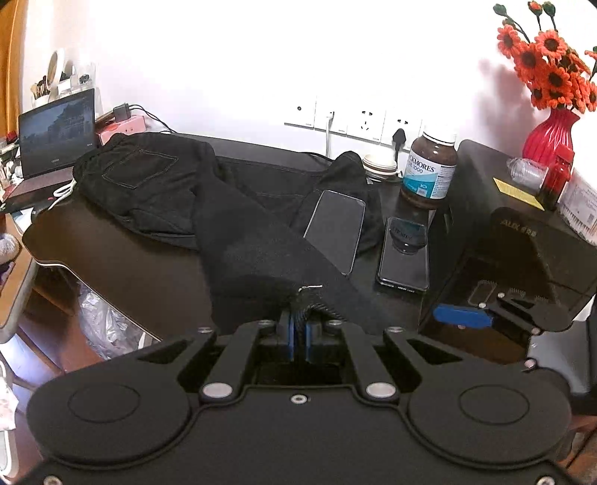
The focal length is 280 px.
Operator: Camera-to-pixel <82, 213> range (mm)? A rough figure will do.
Robot: 467
Operator: From the camera's viewpoint, is pixel <236, 481> closer in than pixel <190, 46>? Return a boolean.
Robot: True
Operator: I'd like the distance from the camera to pixel <216, 455>. Give it in mm. A rough figure will do.
Robot: 40
Operator: What's the depth to pixel <205, 87> (mm)? A rough figure will do.
Robot: 705
